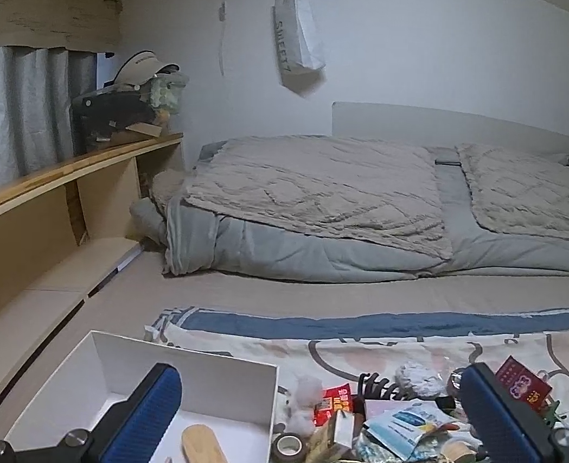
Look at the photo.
Find a white open box. Give the pixel, then the depth in centimeters. column 212, row 377, 34.8 cm
Estimate the distance from the camera to pixel column 300, row 171. It's 82.9 cm away.
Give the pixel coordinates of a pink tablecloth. I don't see the pink tablecloth anywhere in the frame.
